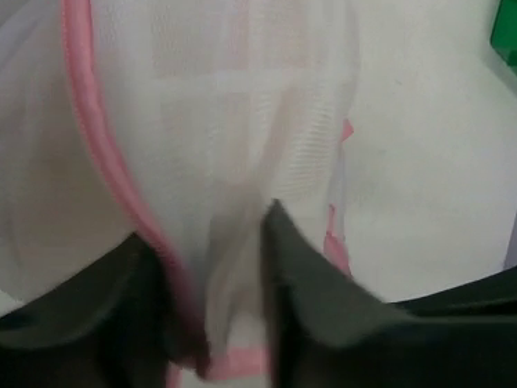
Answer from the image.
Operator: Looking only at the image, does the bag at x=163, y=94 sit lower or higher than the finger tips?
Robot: In the image, the bag at x=163, y=94 appears higher than the finger tips.
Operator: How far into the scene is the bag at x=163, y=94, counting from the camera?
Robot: Close to 126 mm.
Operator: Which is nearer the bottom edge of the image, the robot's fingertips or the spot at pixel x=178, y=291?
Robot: The spot at pixel x=178, y=291 is nearer the bottom of the image than the robot's fingertips.
